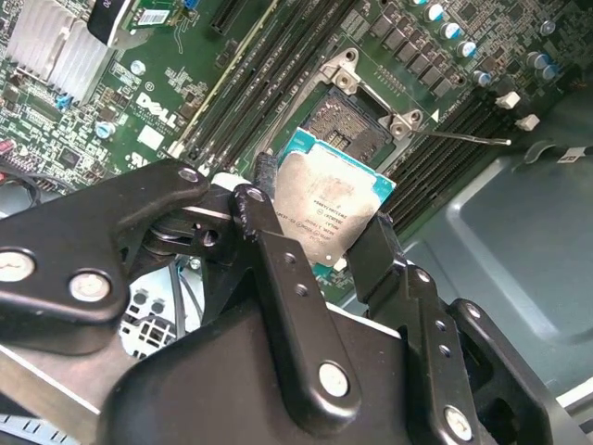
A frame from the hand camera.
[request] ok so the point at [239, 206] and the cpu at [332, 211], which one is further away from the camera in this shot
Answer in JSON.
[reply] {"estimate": "cpu at [332, 211]"}
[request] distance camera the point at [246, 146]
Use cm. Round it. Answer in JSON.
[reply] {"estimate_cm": 24}
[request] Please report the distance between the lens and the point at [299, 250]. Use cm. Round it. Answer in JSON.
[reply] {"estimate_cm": 9}
